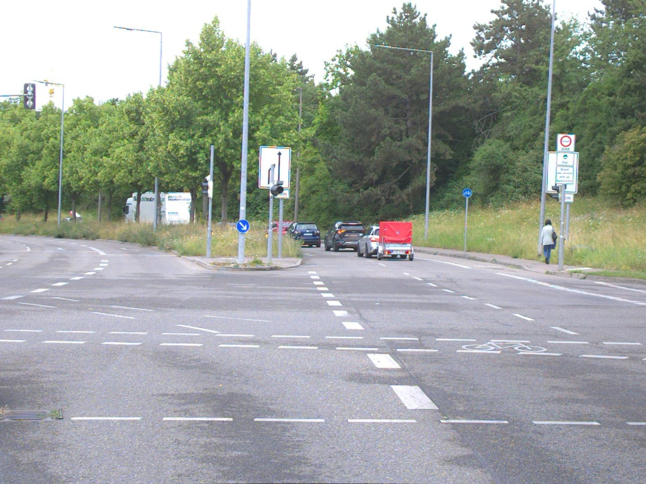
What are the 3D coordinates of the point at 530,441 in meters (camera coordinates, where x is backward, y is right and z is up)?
(-9.56, 1.43, -1.37)

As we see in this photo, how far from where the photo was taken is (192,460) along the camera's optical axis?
8665mm

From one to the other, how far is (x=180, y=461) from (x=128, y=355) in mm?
6318

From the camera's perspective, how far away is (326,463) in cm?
859

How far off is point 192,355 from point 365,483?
726 centimetres

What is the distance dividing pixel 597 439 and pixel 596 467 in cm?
99

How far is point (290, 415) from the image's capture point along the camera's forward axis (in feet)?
35.3

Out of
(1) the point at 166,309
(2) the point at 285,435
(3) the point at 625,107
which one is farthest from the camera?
(3) the point at 625,107

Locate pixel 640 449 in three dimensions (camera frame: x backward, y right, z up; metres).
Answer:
(-9.35, 2.14, -1.39)

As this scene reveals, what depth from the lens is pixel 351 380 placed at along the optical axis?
42.3ft

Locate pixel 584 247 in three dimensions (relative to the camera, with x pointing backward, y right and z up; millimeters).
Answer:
(-50841, 9585, -182)

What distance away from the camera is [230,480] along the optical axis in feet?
26.4

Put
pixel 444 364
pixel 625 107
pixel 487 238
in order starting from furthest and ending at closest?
pixel 625 107, pixel 487 238, pixel 444 364

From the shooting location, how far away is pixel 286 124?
6257 cm

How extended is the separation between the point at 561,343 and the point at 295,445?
881 centimetres

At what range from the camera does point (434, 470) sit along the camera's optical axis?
8389 millimetres

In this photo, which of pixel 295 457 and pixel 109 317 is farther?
pixel 109 317

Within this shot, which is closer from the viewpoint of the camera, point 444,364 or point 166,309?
point 444,364

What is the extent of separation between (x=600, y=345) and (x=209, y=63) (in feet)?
153

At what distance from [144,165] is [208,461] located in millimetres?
71208

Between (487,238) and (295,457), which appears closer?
(295,457)

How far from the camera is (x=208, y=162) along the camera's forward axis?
61286 mm

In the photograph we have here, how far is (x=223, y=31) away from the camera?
6278cm
